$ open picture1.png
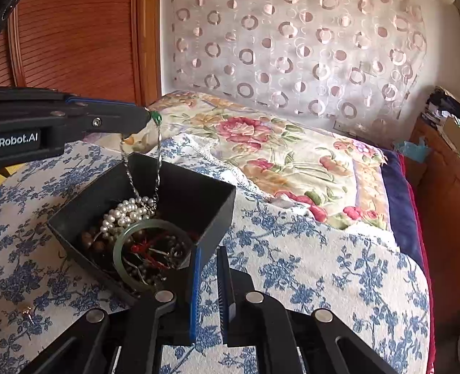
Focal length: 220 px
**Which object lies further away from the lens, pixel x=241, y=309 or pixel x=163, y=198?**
pixel x=163, y=198

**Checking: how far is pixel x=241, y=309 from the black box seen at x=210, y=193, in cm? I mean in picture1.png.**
14.2 centimetres

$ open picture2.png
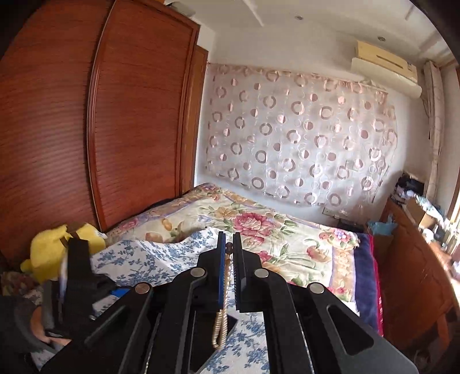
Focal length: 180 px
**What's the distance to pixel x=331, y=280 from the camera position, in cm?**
72.0 centimetres

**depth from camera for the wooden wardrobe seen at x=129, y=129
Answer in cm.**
85.1 centimetres

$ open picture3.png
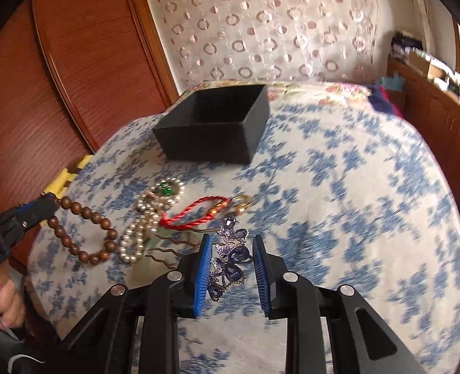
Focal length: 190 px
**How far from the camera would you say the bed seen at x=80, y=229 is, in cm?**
21.6 centimetres

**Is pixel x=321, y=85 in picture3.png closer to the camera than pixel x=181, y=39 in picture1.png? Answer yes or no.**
yes

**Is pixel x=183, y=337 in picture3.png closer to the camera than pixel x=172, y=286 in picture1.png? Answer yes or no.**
no

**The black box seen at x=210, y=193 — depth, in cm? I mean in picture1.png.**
20.9 centimetres

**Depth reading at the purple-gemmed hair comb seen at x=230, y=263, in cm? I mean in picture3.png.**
11.7 centimetres

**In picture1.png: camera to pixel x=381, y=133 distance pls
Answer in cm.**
160.2 centimetres

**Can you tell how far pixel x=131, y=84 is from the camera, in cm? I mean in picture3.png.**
95.0 centimetres

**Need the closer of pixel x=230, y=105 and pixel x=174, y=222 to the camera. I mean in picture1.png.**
pixel x=174, y=222

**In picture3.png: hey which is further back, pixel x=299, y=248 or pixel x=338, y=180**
pixel x=338, y=180

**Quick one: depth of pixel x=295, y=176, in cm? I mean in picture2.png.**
188.9 centimetres

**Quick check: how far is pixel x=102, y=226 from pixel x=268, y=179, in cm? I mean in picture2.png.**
174.2 centimetres

